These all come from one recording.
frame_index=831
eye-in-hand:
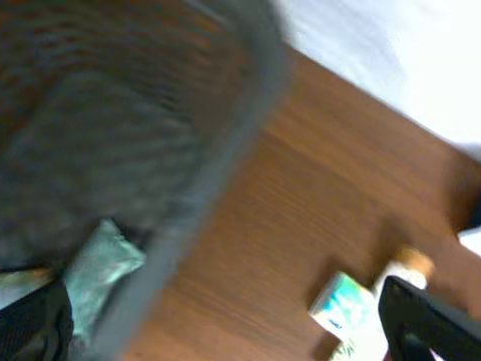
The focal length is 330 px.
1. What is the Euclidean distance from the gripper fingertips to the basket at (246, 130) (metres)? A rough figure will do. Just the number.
0.12
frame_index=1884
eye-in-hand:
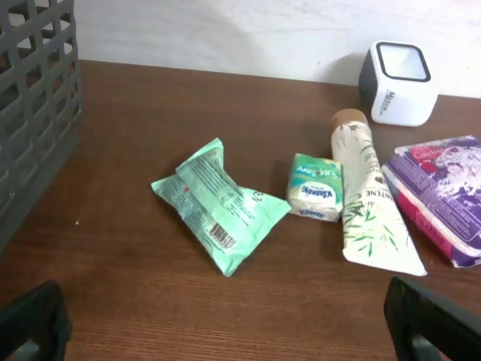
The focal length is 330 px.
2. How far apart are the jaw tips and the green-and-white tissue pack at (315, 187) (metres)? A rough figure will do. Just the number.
0.25
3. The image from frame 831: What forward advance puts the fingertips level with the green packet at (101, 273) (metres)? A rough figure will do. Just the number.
0.21
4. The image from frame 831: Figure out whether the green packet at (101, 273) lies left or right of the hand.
left
